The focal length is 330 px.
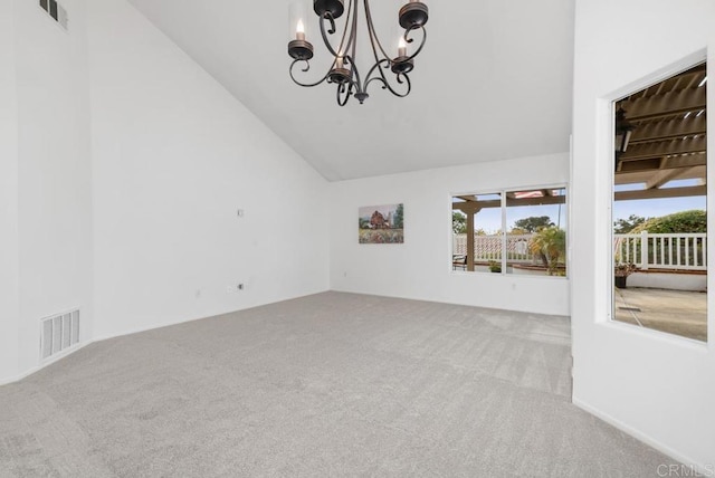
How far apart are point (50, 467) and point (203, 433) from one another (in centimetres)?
75

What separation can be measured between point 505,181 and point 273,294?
476 cm

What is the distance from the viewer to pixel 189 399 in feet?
8.18

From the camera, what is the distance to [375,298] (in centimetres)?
670

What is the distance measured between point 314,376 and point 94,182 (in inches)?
140

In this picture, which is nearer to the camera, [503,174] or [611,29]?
[611,29]

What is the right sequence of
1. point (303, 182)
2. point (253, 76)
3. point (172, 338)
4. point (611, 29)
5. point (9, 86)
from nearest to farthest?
point (611, 29) → point (9, 86) → point (172, 338) → point (253, 76) → point (303, 182)

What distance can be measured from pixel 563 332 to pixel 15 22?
6.66m

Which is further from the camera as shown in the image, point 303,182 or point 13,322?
point 303,182

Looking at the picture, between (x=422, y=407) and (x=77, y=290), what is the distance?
3.92 metres

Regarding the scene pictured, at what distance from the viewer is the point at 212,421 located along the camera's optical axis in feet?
7.16

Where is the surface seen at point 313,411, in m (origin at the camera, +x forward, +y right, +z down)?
(2.31, -0.31, 1.22)

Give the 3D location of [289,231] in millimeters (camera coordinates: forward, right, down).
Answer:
(6781, -1408, -151)

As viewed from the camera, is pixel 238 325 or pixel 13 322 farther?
pixel 238 325

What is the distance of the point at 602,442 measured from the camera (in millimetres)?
1957

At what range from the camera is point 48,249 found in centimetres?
325

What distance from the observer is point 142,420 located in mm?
2193

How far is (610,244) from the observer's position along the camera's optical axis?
2.32 meters

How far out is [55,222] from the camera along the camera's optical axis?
334 centimetres

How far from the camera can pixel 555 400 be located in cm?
246

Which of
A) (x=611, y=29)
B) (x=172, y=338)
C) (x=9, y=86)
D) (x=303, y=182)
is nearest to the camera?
(x=611, y=29)

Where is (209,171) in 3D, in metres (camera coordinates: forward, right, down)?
(5.21, -2.37, -1.08)

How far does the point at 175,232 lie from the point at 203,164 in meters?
1.17
